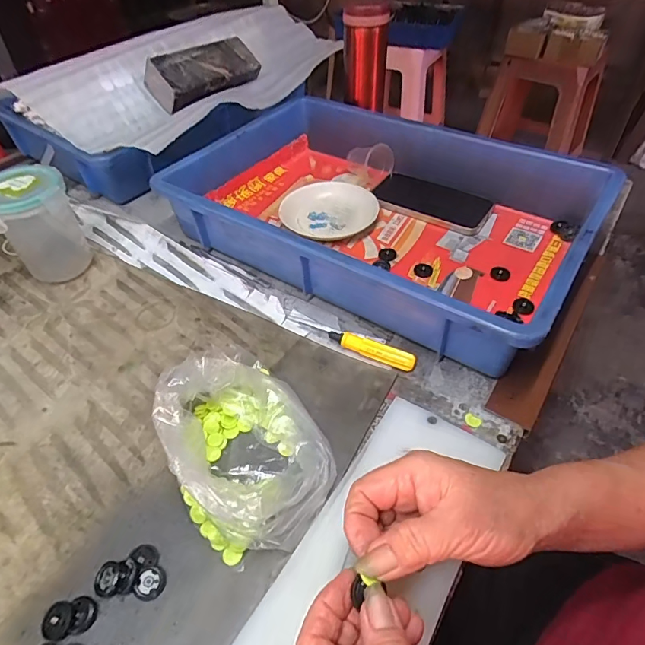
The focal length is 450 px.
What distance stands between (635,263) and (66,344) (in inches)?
59.28

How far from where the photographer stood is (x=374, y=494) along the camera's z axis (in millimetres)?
247

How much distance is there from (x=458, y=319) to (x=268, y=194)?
13.98 inches

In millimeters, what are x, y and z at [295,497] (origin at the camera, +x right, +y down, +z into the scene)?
(-18, 117, 304)

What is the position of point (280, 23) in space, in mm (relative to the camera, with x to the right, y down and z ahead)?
(-68, -482, 729)

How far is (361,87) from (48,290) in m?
0.501

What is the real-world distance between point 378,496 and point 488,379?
0.611ft

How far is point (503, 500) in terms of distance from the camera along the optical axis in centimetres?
23.3

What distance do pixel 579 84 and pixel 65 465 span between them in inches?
63.59

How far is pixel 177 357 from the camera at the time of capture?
42.2cm

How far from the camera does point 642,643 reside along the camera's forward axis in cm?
24.3

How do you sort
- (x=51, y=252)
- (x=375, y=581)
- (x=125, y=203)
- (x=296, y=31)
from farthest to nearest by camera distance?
(x=296, y=31), (x=125, y=203), (x=51, y=252), (x=375, y=581)

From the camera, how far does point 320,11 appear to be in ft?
5.911

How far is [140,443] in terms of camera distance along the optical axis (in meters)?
0.363

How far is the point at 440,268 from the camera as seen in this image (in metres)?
0.485

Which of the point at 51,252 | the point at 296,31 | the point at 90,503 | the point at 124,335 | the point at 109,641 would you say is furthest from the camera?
the point at 296,31

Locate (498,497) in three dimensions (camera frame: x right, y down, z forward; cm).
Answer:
(9.1, 9.1, 23.4)

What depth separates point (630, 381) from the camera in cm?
109.0

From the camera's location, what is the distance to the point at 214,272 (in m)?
0.503

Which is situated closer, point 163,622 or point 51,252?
point 163,622

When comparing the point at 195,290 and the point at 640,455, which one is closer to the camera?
the point at 640,455

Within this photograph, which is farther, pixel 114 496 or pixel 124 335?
pixel 124 335

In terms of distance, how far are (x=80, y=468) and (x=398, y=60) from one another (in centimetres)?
155.3
